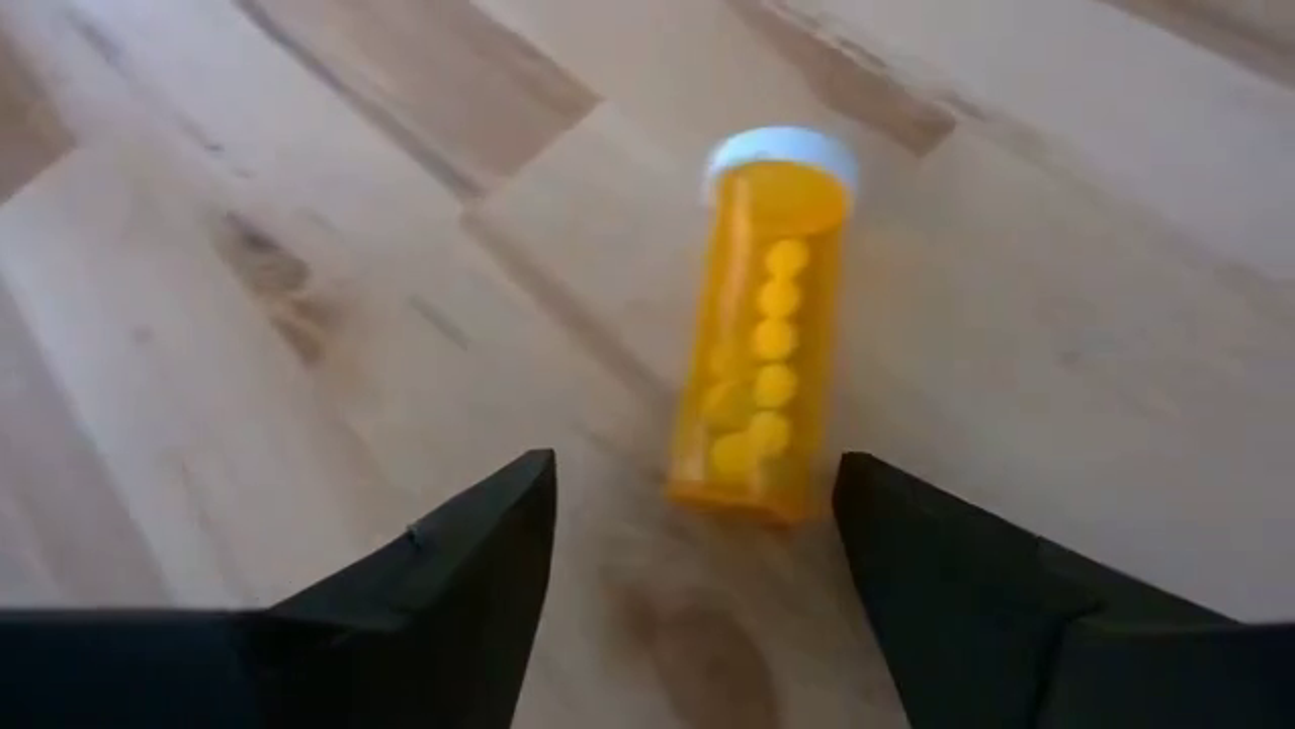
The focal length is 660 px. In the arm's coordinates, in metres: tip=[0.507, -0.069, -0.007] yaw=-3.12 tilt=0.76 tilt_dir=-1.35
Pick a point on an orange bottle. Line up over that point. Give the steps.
Orange bottle: pixel (769, 322)
Where the gripper would land: (712, 483)
Gap right in the image ≈ 0.012 m
Gap up in the image ≈ 0.024 m
Image right, in the arm's axes = (cos(yaw), sin(yaw)) = (cos(-3.12), sin(-3.12)) = (-1.000, -0.022)
Image up, in the arm's axes = (-sin(yaw), cos(yaw)) = (0.022, -1.000)
Move = gap right * image right + gap up * image up = 0.012 * (-1.000, -0.022) + 0.024 * (0.022, -1.000) = (-0.011, -0.024) m
Target = tip + move = (0.507, -0.069) + (-0.011, -0.024) = (0.496, -0.093) m
Distance to move = sqrt((-0.011)^2 + (-0.024)^2) = 0.026 m
Lined up before moving (within 0.02 m)? 0.026 >= 0.02, so no
